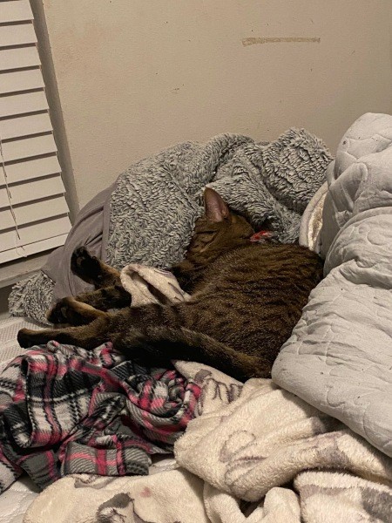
range to the gray fuzzy blanket at <177, 205> - 1.74 meters
nearest pick (the sleeping tabby cat at <216, 304>, point <16, 315>) - The sleeping tabby cat at <216, 304>
deeper of point <384, 179> and point <93, 71> - Point <93, 71>
point <64, 95> range from camera - 1.85 meters
the sleeping tabby cat at <216, 304> to point <16, 315> straight line - 0.50 meters
measured distance the gray fuzzy blanket at <177, 205> to point <384, 179> - 0.53 meters
